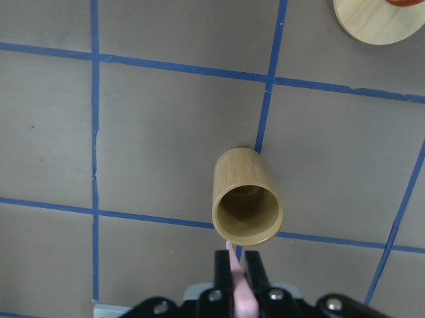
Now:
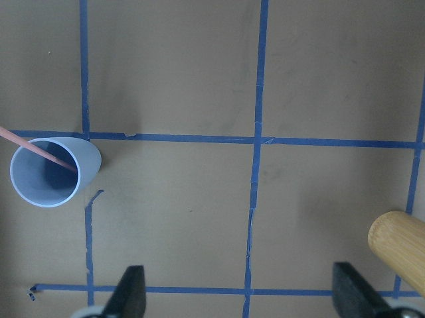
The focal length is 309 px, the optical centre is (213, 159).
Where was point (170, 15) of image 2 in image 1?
out of view
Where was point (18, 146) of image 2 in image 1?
out of view
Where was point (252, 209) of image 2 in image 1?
[95, 131]
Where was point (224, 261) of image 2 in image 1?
[70, 180]
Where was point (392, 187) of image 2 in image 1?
[241, 122]
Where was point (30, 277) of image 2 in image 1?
out of view
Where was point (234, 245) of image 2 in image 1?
[79, 166]
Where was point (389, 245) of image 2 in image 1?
[216, 178]
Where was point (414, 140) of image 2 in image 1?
[266, 73]
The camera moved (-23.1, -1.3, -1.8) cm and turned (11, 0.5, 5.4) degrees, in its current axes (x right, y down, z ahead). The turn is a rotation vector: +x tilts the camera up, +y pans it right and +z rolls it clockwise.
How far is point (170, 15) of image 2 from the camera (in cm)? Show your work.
Same point in image 1: out of view, so can't triangulate
Depth ≈ 41.2 cm
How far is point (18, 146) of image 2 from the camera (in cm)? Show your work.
Same point in image 1: out of view, so can't triangulate
Depth ≈ 44.0 cm
